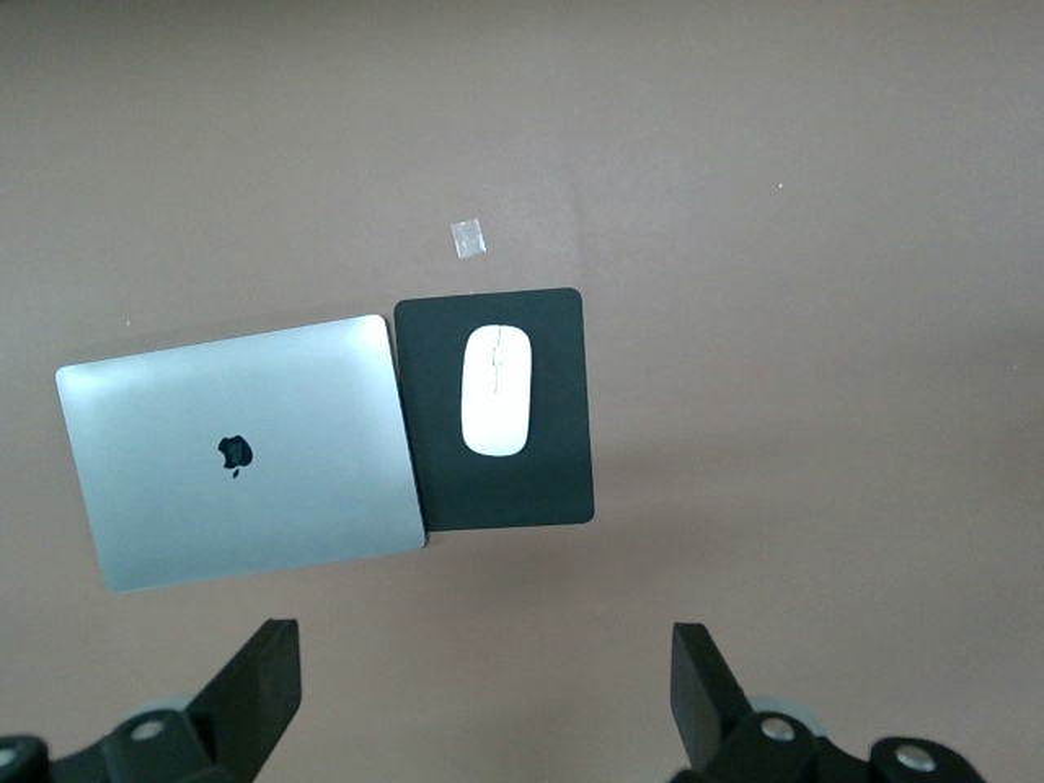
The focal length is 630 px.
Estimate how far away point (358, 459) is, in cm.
55.1
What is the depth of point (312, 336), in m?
0.541
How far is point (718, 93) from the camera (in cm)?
51.7
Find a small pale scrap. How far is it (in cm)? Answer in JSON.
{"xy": [468, 240], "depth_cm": 53.8}
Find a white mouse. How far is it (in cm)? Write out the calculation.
Position in the image: (498, 354)
Opposite edges: (496, 325), (496, 455)
Size in the image = 455 − 325 = 130 px
Actual size ≈ 11.2 cm
Depth = focal length × actual size / size in the image = 630 × 11.2 / 130 = 54.3 cm
